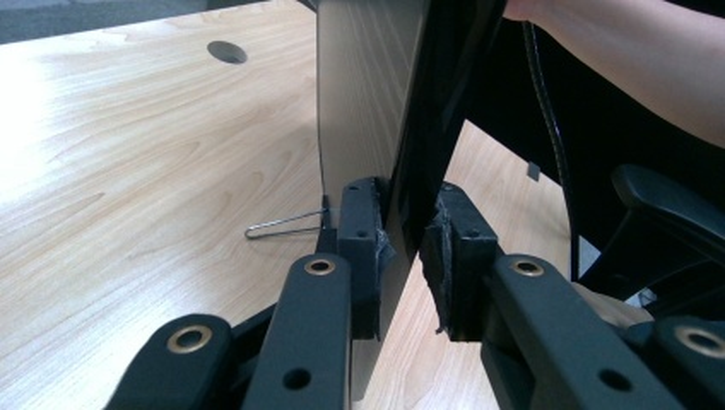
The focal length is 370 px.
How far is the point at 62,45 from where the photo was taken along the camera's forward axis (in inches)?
14.22

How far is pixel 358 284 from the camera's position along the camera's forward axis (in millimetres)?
79

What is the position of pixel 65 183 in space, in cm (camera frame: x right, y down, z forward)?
(-22.0, -1.5, 27.4)

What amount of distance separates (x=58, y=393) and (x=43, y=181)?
154mm

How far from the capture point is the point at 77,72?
0.35 m

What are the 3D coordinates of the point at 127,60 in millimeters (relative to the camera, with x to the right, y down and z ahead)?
(-245, -151, 386)

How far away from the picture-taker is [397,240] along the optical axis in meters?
0.10

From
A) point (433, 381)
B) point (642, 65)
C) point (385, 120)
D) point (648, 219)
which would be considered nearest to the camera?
point (385, 120)

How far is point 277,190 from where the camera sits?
0.35 m

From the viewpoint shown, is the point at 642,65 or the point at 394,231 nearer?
the point at 394,231

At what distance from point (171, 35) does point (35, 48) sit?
0.454ft

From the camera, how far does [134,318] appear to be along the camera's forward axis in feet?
0.78

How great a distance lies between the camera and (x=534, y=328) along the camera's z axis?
2.26 inches

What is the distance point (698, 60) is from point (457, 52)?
402 mm

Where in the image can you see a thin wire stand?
(288, 224)

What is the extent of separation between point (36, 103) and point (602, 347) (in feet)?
1.35

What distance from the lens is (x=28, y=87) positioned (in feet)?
1.03
